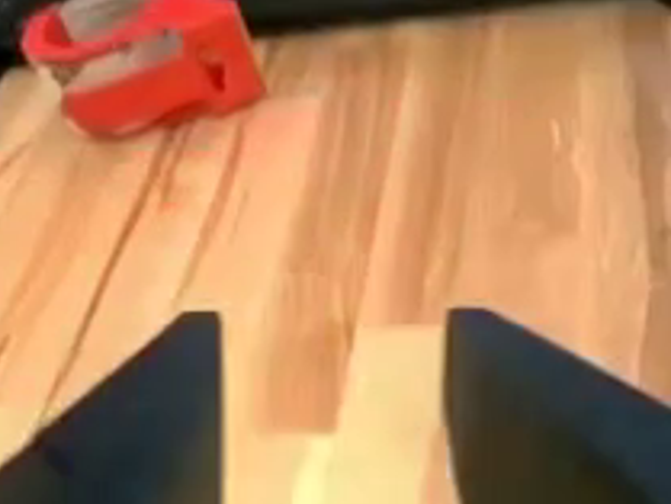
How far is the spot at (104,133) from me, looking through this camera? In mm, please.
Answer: 570 millimeters.
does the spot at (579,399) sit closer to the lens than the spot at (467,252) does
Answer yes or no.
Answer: Yes.
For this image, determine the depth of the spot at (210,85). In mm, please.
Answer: 560 millimeters.
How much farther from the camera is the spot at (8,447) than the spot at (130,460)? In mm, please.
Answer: 364 millimeters.
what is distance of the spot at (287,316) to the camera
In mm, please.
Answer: 454 millimeters.
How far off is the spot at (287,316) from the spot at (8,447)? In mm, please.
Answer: 132 millimeters.
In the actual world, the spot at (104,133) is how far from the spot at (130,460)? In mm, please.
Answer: 518 millimeters.
